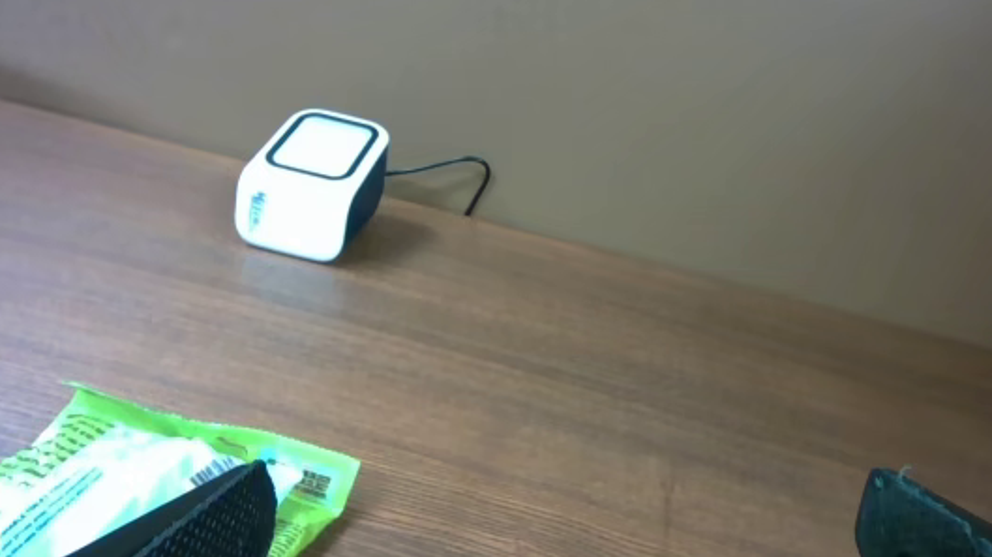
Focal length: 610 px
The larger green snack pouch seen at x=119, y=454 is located 24.6 centimetres from the end effector's fingertips.
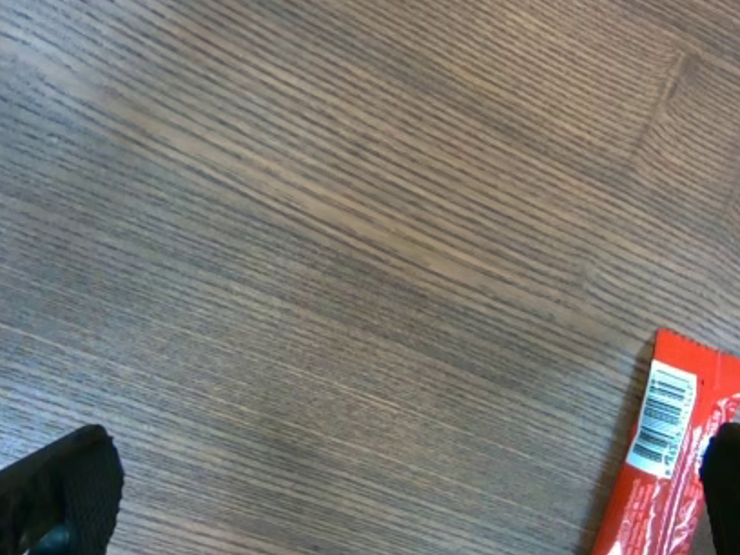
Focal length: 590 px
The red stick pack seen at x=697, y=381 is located 12.3 centimetres from the end effector's fingertips.
